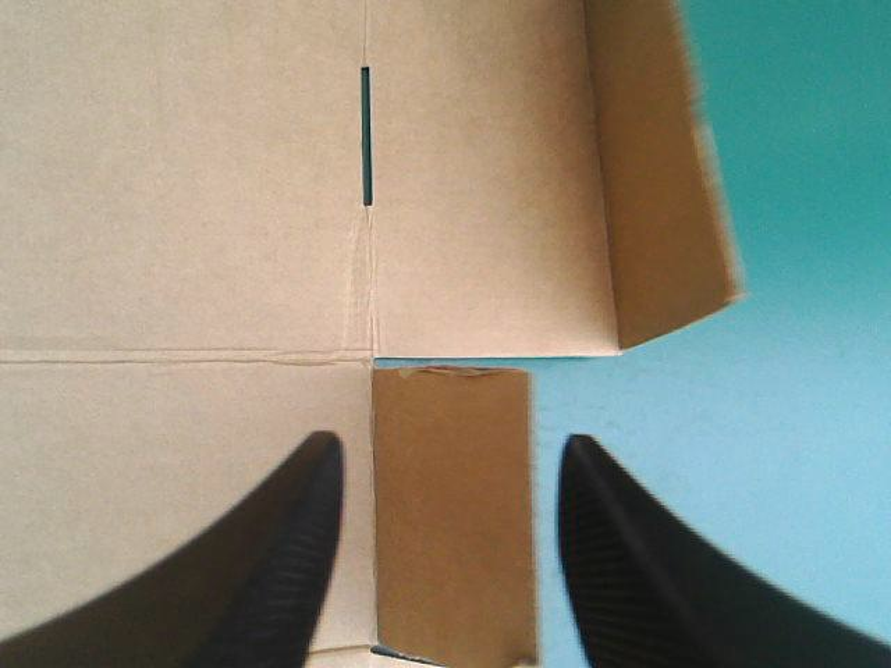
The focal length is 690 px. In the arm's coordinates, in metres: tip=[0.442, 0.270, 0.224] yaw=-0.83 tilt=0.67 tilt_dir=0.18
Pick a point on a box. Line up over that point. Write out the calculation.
Box: pixel (209, 288)
Where the gripper would land: (295, 454)
Offset right in the image ~ -0.034 m
Offset up in the image ~ 0.057 m
Image right, in the arm's axes = (cos(yaw), sin(yaw)) = (cos(-0.83), sin(-0.83)) = (0.675, -0.738)
Image up, in the arm's axes = (-sin(yaw), cos(yaw)) = (0.738, 0.675)
Move = offset right * image right + offset up * image up = -0.034 * (0.675, -0.738) + 0.057 * (0.738, 0.675) = (0.019, 0.064) m
New position = tip + move = (0.442, 0.270) + (0.019, 0.064) = (0.461, 0.334) m
Distance to move = sqrt(0.019**2 + 0.064**2) = 0.067 m
Lined up before the move (within 0.02 m)? 0.067 >= 0.02, so no
